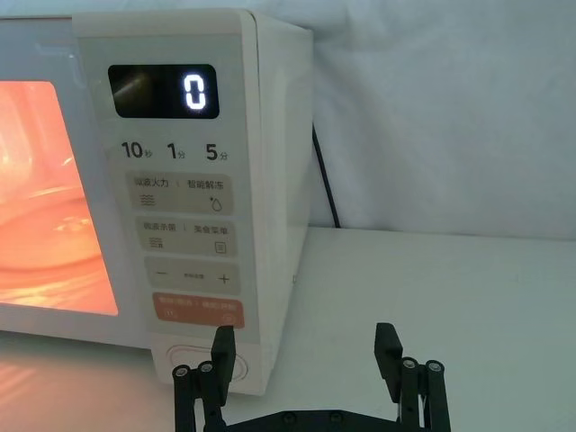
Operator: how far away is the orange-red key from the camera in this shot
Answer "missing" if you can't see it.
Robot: 0.217 metres
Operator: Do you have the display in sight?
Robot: Yes
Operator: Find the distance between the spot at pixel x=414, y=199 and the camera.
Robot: 0.458 metres
